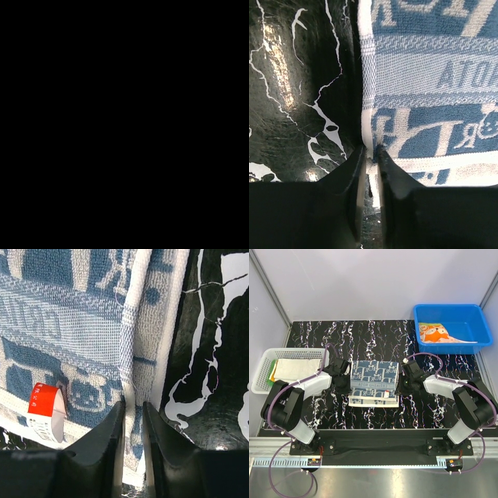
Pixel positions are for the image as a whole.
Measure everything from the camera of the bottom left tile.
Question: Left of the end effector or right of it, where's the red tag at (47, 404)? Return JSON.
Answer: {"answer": "left"}

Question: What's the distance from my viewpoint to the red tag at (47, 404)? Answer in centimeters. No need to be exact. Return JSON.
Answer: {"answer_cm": 15}

